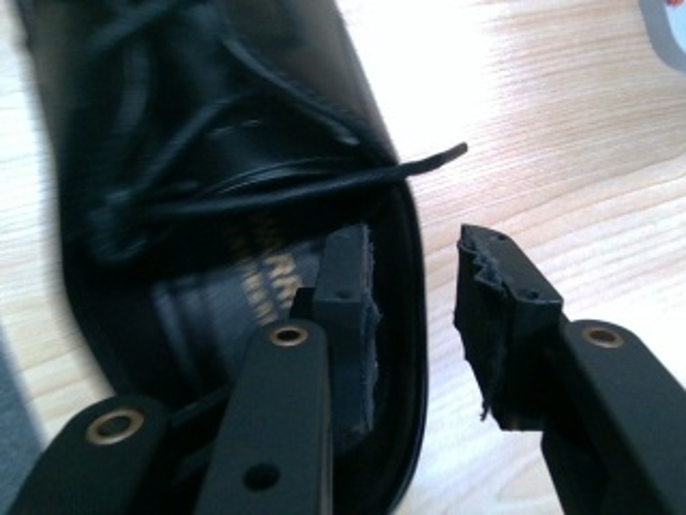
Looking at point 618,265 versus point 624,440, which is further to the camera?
point 618,265

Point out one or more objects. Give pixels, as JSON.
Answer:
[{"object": "blurred shoe", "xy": [181, 162]}]

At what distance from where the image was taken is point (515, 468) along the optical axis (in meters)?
0.21

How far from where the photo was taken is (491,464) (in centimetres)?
21.2

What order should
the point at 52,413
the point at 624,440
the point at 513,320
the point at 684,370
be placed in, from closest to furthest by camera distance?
the point at 624,440
the point at 513,320
the point at 52,413
the point at 684,370

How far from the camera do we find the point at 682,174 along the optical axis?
0.21 m

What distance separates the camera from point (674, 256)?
0.701ft

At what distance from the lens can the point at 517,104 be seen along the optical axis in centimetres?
20.0

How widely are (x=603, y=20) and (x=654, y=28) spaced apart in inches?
0.93

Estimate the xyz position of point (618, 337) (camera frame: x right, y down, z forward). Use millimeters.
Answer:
(44, 13, 72)

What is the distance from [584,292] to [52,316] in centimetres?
22.9

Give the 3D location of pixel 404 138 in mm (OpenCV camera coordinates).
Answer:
(26, -50, 195)

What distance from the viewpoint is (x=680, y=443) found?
52 millimetres

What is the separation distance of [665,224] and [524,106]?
0.09 m

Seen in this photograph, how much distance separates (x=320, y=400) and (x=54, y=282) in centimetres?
17.0

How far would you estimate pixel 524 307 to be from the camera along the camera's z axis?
7.7 centimetres

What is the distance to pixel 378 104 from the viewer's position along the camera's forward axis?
0.634ft

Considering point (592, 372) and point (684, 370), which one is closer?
point (592, 372)
